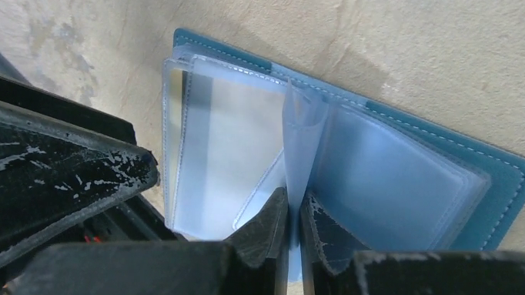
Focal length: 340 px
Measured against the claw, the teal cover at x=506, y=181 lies right.
